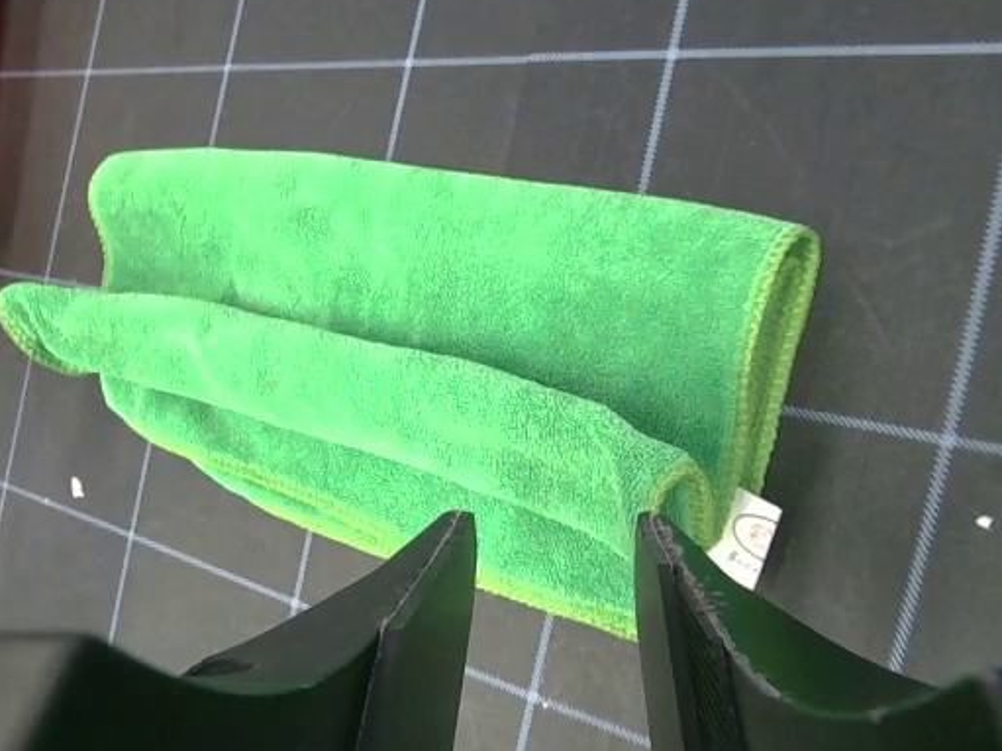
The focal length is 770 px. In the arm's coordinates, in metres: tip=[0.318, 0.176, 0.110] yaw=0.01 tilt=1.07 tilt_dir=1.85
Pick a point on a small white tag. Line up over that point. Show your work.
Small white tag: pixel (744, 546)
Spot straight below the gripper: (696, 538)
Offset right in the picture ~ 0.016 m
Offset up in the picture ~ -0.002 m
Picture right, in the arm's axes = (cos(yaw), sin(yaw)) = (cos(0.01), sin(0.01)) = (1.000, 0.010)
Picture up, in the arm's axes = (-sin(yaw), cos(yaw)) = (-0.010, 1.000)
Move = offset right * picture right + offset up * picture up = 0.016 * (1.000, 0.010) + (-0.002) * (-0.010, 1.000) = (0.016, -0.002) m
Target = tip + move = (0.318, 0.176) + (0.016, -0.002) = (0.334, 0.174) m
Distance to move = sqrt(0.016**2 + (-0.002)**2) = 0.016 m
Lined up before the move (within 0.02 m)? 0.016 < 0.02, so yes
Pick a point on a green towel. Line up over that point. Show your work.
Green towel: pixel (308, 285)
Spot straight below the gripper: (696, 538)
Offset right in the picture ~ -0.142 m
Offset up in the picture ~ 0.094 m
Picture right, in the arm's axes = (cos(yaw), sin(yaw)) = (cos(0.01), sin(0.01)) = (1.000, 0.010)
Picture up, in the arm's axes = (-sin(yaw), cos(yaw)) = (-0.010, 1.000)
Move = offset right * picture right + offset up * picture up = -0.142 * (1.000, 0.010) + 0.094 * (-0.010, 1.000) = (-0.143, 0.093) m
Target = tip + move = (0.318, 0.176) + (-0.143, 0.093) = (0.175, 0.269) m
Distance to move = sqrt((-0.143)**2 + 0.093**2) = 0.171 m
Lined up before the move (within 0.02 m)? 0.171 >= 0.02, so no
